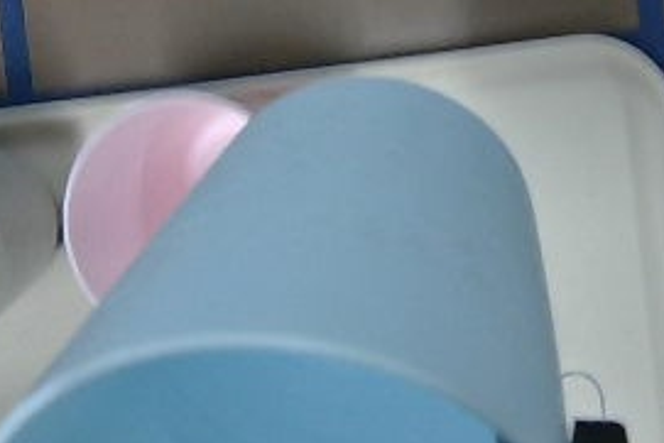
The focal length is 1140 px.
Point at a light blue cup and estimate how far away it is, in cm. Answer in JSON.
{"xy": [290, 405], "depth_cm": 18.0}
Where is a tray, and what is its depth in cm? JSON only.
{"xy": [584, 111], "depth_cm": 41.7}
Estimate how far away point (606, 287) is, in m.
0.42
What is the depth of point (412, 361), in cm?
12.3
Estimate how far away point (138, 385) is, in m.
0.16
